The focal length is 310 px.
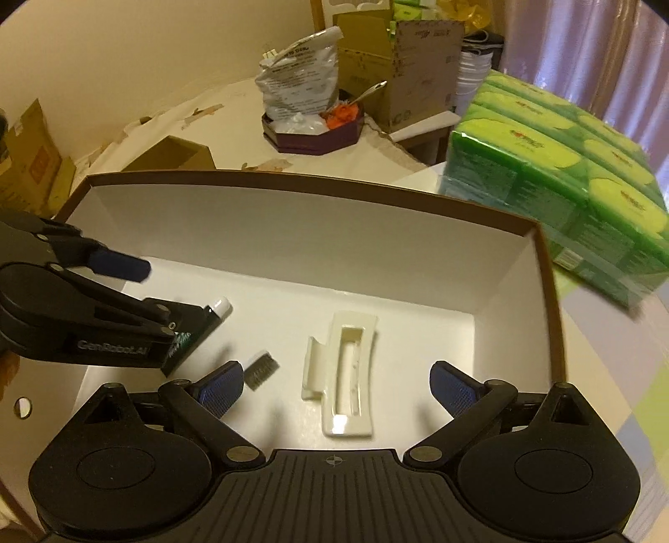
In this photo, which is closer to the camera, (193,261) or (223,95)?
(193,261)

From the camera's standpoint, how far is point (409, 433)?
0.196m

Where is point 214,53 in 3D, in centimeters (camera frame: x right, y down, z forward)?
(-51.6, -102.0, 99.6)

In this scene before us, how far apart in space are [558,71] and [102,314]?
1465 millimetres

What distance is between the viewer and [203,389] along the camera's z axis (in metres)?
0.094

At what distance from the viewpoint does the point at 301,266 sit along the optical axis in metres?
0.235

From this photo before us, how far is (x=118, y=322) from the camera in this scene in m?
0.109

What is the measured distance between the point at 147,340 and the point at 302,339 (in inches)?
5.17

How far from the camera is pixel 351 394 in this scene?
19.8 centimetres

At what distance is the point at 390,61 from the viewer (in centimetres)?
71.9

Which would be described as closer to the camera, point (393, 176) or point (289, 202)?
point (289, 202)

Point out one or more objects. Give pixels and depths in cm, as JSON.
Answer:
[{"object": "foil bag", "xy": [300, 82], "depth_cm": 79.3}, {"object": "brown-rimmed white box", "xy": [318, 188], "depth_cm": 16.6}, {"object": "dark green lip gel tube", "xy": [197, 330], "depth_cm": 23.1}]

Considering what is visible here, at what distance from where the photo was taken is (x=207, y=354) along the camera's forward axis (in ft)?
0.757

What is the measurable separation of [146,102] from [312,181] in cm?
140.4

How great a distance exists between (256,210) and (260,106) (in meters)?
1.055

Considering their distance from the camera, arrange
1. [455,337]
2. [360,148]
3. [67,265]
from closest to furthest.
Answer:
[67,265]
[455,337]
[360,148]

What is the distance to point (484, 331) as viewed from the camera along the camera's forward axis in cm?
20.9

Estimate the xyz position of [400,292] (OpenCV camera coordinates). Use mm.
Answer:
(51, 3, 233)
